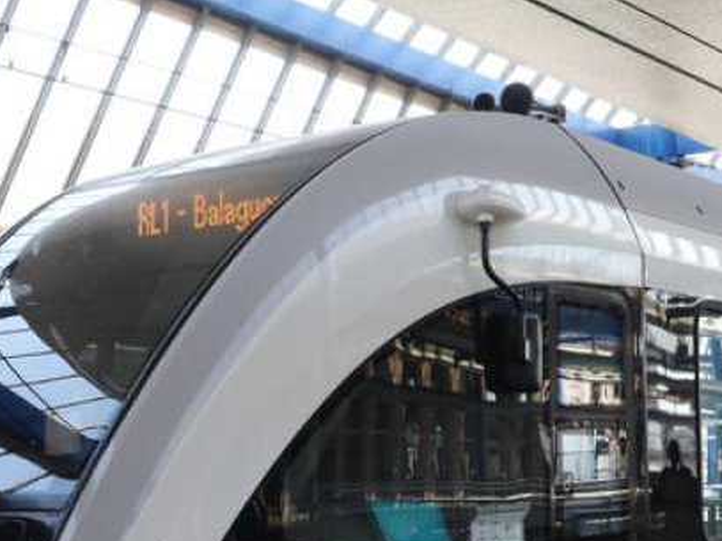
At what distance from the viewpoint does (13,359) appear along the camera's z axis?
21.1 ft

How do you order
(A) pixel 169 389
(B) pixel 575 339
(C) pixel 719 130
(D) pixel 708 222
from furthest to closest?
(C) pixel 719 130 → (D) pixel 708 222 → (B) pixel 575 339 → (A) pixel 169 389

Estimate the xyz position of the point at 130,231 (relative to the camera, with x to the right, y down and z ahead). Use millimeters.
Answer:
(-901, -157, 6674)

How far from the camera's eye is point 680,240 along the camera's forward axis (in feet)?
25.3

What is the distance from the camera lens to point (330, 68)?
102 feet

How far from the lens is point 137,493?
5.53 m

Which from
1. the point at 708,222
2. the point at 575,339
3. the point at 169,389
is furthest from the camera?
the point at 708,222

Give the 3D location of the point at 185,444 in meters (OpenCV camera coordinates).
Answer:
(-0.57, 0.57, 5.57)

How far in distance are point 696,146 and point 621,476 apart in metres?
25.9

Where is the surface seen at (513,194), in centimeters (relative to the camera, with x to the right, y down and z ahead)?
(62, -31, 671)

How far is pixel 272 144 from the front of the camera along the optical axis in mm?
6915

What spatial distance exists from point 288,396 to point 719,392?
9.24 ft

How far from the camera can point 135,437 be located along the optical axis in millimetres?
5641

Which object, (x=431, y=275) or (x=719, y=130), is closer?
(x=431, y=275)

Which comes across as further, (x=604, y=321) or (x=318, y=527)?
(x=604, y=321)

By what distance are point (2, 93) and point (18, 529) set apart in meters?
22.2

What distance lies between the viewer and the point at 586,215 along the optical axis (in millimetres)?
7067

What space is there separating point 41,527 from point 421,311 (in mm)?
1553

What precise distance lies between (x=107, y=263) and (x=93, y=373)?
65 centimetres

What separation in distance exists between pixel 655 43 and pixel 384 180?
14915mm

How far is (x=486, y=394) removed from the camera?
6.40 m

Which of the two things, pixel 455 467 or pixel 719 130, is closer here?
pixel 455 467

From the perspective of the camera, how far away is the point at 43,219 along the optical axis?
23.7ft
